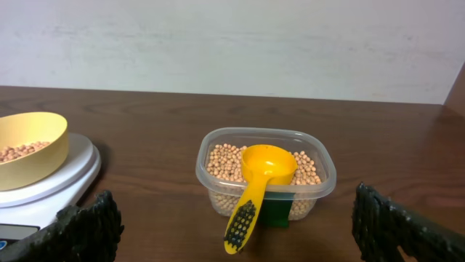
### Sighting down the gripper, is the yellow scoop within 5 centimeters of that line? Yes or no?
no

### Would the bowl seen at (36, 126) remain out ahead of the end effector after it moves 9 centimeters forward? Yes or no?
yes

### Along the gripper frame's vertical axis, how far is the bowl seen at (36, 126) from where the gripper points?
6.1 centimeters down

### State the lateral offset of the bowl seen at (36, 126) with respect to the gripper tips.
27.4 centimeters to the left

